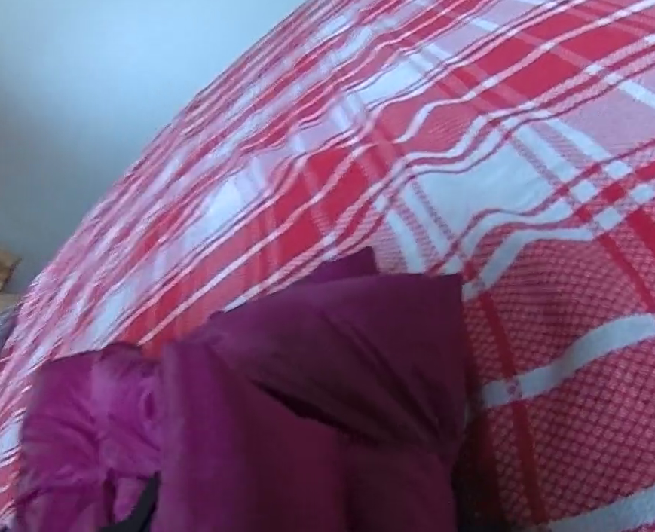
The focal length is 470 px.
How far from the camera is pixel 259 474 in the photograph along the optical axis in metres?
0.080

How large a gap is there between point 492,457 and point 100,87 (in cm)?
224.9

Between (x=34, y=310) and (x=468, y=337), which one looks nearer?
(x=468, y=337)

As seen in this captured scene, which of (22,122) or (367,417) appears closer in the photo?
(367,417)

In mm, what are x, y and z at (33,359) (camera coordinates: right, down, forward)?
(-475, 131, 626)

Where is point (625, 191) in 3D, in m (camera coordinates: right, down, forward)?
(0.092, -0.028, 0.121)

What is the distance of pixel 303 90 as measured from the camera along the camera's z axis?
1.415 feet

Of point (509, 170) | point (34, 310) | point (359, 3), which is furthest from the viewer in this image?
point (34, 310)

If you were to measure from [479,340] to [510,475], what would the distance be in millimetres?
42

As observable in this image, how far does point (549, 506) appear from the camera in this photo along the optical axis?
0.084 metres

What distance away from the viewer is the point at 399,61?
0.314m

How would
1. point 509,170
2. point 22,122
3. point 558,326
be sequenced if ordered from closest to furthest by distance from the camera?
point 558,326, point 509,170, point 22,122

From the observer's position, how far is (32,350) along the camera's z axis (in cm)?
68.8

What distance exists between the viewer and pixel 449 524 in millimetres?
85

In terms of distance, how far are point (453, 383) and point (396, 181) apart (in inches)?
4.76

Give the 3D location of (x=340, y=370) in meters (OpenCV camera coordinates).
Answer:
(0.003, 0.024, 0.104)

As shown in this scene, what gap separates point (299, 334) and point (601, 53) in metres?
0.190

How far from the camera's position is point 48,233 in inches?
87.39

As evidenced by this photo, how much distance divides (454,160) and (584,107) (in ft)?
0.203

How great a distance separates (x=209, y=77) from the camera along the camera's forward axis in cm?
193.4

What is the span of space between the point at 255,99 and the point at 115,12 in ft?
5.517

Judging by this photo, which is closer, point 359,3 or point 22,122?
point 359,3

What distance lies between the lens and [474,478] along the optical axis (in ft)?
0.329
